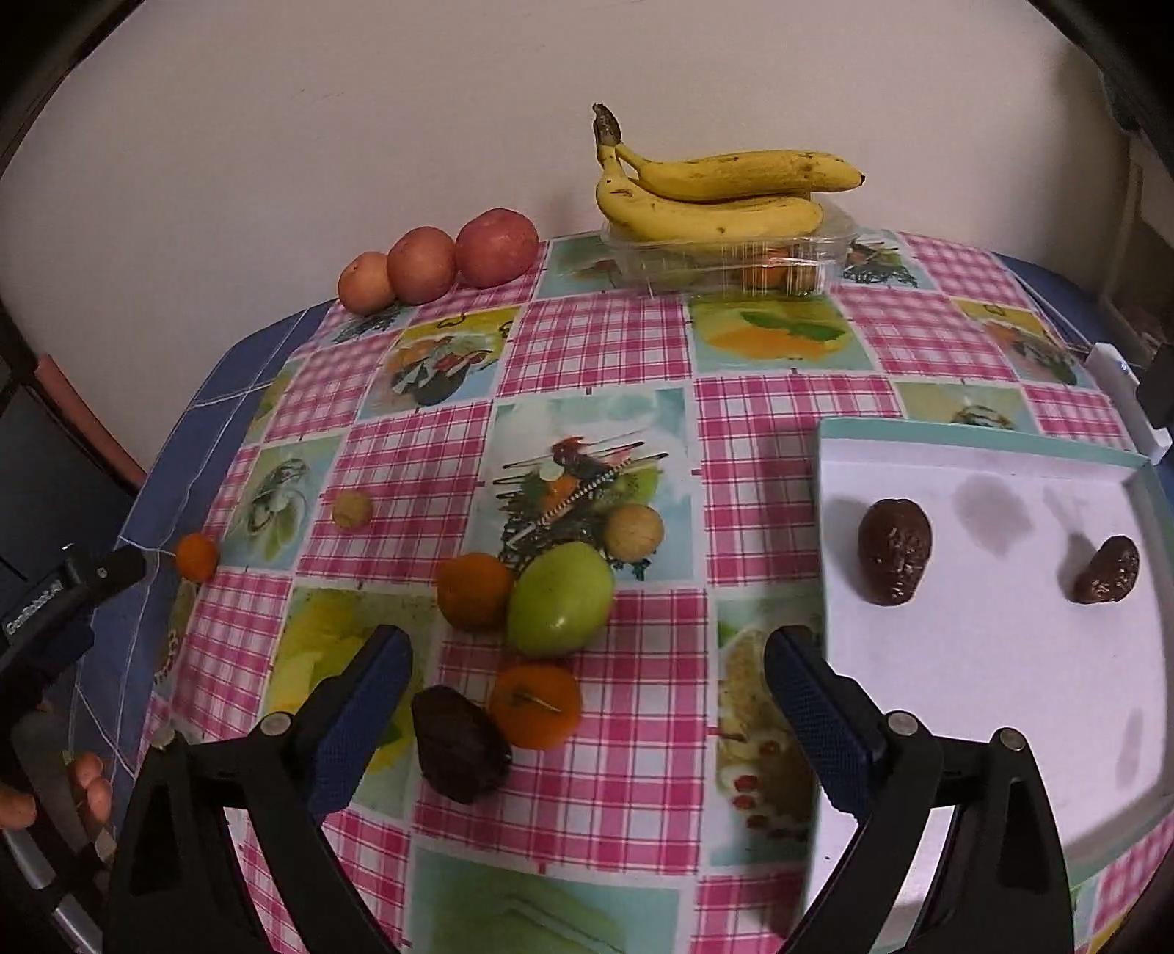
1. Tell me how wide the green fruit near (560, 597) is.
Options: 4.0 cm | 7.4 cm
4.0 cm
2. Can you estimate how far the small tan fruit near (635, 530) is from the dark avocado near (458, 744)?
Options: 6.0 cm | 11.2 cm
11.2 cm
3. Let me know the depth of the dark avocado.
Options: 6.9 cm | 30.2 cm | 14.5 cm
14.5 cm
